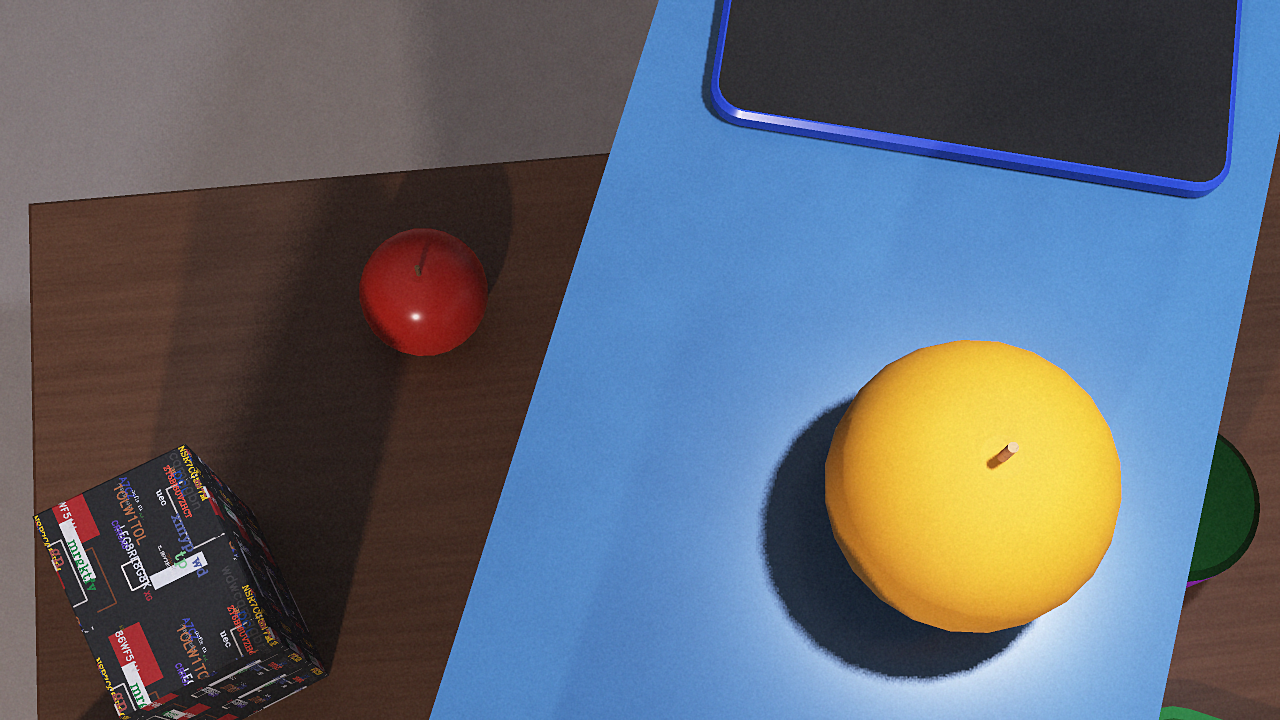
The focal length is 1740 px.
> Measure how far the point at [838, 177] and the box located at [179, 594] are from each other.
35.3 cm
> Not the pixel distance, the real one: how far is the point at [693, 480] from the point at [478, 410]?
43.5 cm
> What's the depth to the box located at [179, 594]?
69.9 cm
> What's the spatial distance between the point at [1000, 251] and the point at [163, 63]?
156.7 cm
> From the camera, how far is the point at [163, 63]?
189.1 cm
